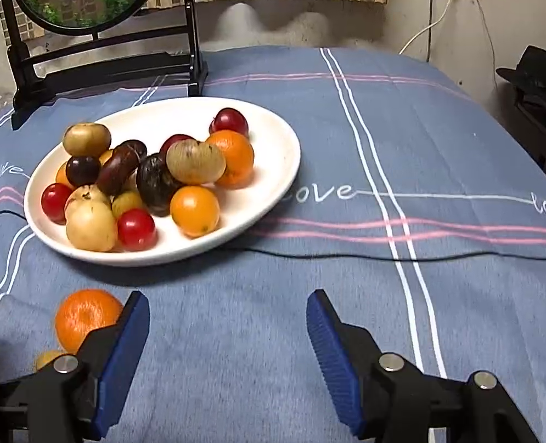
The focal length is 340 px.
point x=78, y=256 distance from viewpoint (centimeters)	19
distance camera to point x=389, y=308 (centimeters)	19
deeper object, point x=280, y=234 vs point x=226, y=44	point x=226, y=44
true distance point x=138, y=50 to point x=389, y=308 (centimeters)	121
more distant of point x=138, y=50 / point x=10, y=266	point x=138, y=50
